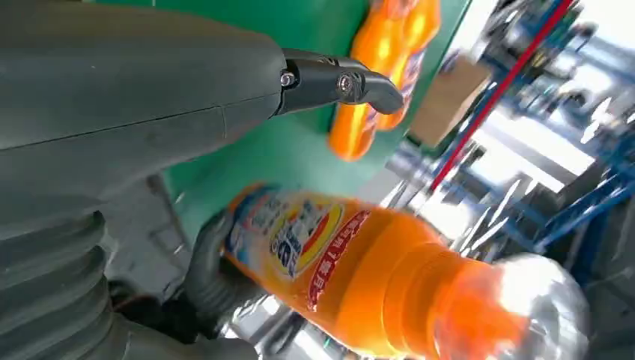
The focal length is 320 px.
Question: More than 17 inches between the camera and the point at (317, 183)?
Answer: yes

